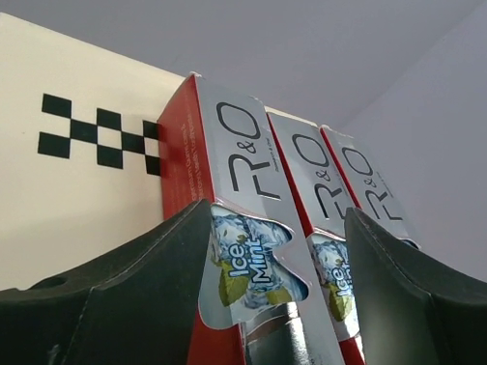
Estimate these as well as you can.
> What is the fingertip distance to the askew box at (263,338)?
0.045m
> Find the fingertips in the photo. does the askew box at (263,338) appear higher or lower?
lower
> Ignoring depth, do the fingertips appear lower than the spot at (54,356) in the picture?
no
